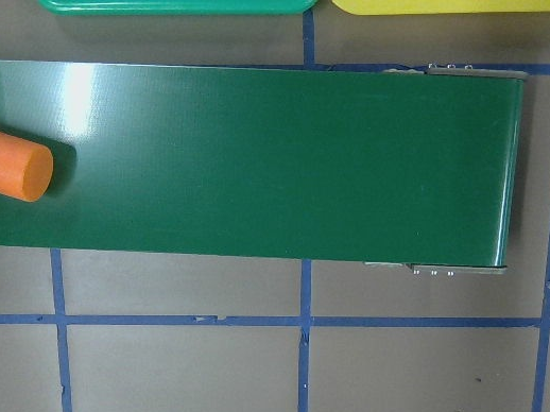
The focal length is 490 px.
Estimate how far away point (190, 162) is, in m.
0.399
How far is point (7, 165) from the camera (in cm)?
37.3
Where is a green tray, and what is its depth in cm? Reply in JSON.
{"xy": [368, 167], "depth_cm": 39.7}
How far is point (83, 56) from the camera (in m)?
0.451
